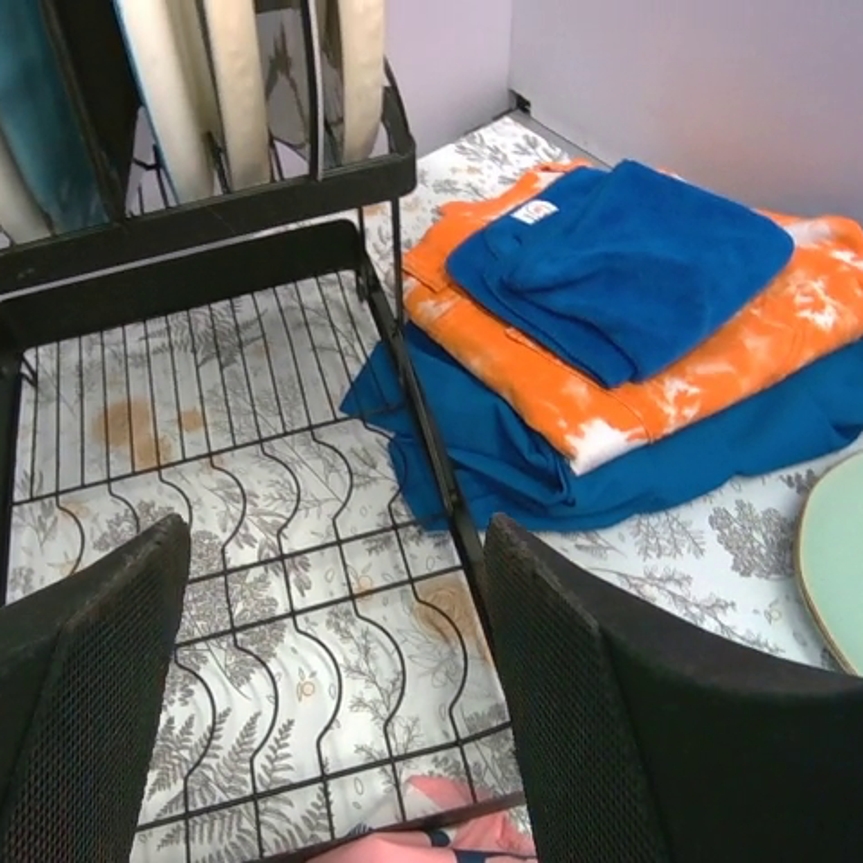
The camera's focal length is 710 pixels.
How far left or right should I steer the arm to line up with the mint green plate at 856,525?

right by 29.9 cm

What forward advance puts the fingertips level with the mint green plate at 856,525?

14.1 cm

